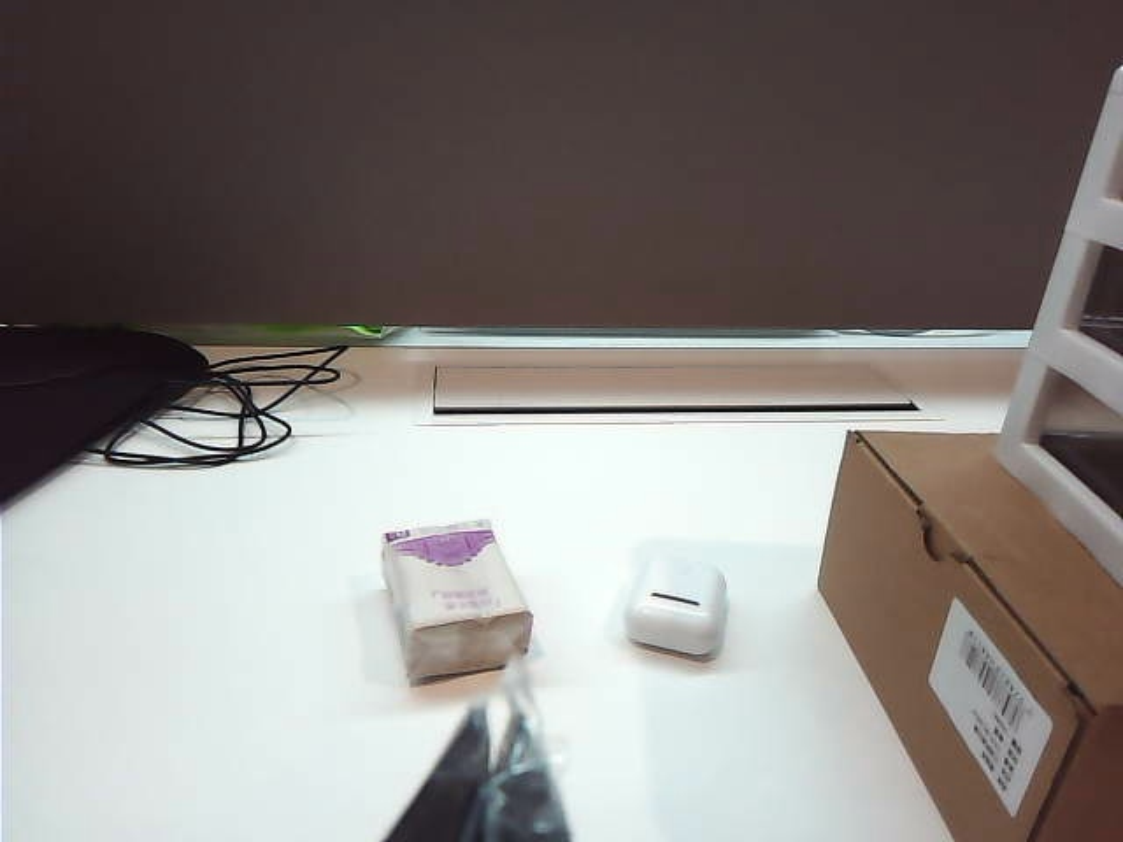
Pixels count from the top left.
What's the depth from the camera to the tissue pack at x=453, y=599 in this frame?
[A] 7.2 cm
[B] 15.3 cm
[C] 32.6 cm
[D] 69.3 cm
[C]
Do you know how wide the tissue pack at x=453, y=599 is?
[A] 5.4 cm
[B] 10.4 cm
[A]
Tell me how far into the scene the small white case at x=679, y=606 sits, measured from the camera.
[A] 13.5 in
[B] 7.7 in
[A]
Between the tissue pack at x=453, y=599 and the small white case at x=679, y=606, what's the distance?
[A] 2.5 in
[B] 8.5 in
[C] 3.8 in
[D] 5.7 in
[C]
